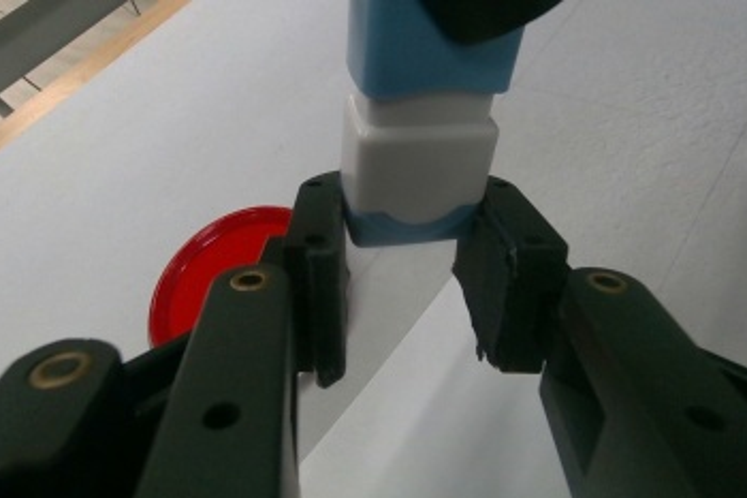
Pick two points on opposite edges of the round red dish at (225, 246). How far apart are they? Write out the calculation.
Physical span ≈ 6.4 cm
Edge pixels: (149, 324), (266, 207)
Span in pixels = √((266 - 149)² + (324 - 207)²) = 165 px
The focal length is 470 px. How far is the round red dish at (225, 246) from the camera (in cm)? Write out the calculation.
Depth = focal length × physical span / span in pixels = 470 × 6.4 / 165 = 18.2 cm
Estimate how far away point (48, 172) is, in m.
0.286
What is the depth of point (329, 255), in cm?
8.3
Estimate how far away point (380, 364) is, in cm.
15.9
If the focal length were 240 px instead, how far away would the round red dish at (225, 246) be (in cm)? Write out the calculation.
Depth = focal length × physical span / span in pixels = 240 × 6.4 / 165 = 9.3 cm
